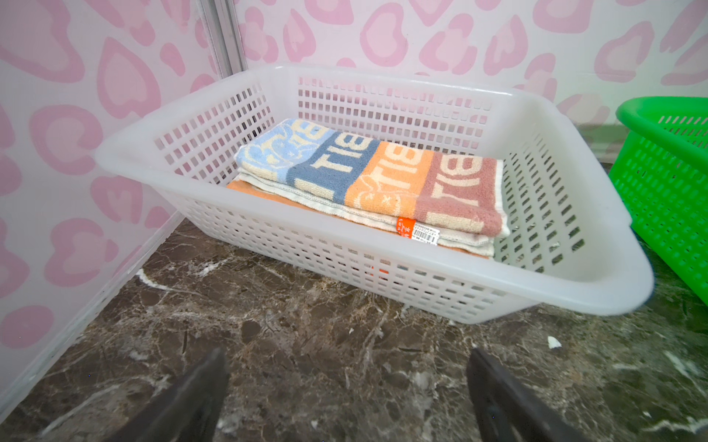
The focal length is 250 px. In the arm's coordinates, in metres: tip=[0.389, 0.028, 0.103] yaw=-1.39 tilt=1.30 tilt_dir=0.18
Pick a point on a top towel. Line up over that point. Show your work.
Top towel: pixel (441, 189)
Going straight down, the gripper lands at: (341, 424)
Offset right in the picture ≈ 0.098 m
Offset up in the picture ≈ 0.164 m
Picture right, in the arm's axes = (cos(yaw), sin(yaw)) = (cos(-1.39), sin(-1.39)) = (0.180, -0.984)
Picture up, in the arm's axes = (-sin(yaw), cos(yaw)) = (0.984, 0.180)
Move = offset right × picture right + offset up × picture up = 0.098 × (0.180, -0.984) + 0.164 × (0.984, 0.180) = (0.179, -0.067) m
New position = tip + move = (0.389, 0.028) + (0.179, -0.067) = (0.568, -0.039) m
Length of the move = √(0.179² + (-0.067)²) = 0.191 m
Lined up before the move (within 0.02 m)? 0.191 ≥ 0.02, so no
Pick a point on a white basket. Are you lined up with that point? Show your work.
White basket: pixel (571, 260)
Going straight down, the gripper lands at: (341, 424)
Offset right in the picture ≈ 0.131 m
Offset up in the picture ≈ 0.052 m
Picture right, in the arm's axes = (cos(yaw), sin(yaw)) = (cos(-1.39), sin(-1.39)) = (0.180, -0.984)
Picture up, in the arm's axes = (-sin(yaw), cos(yaw)) = (0.984, 0.180)
Move = offset right × picture right + offset up × picture up = 0.131 × (0.180, -0.984) + 0.052 × (0.984, 0.180) = (0.075, -0.120) m
New position = tip + move = (0.389, 0.028) + (0.075, -0.120) = (0.464, -0.092) m
Length of the move = √(0.075² + (-0.120)²) = 0.142 m
Lined up (within 0.02 m)? 0.142 ≥ 0.02, so no
